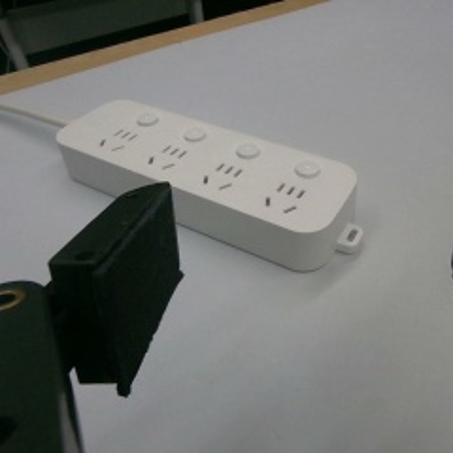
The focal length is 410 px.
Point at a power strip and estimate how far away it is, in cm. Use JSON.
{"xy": [265, 195], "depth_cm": 23.4}
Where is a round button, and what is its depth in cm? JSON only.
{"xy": [306, 168], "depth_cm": 25.0}
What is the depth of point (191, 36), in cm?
55.1
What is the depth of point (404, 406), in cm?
17.9
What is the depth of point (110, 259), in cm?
7.6
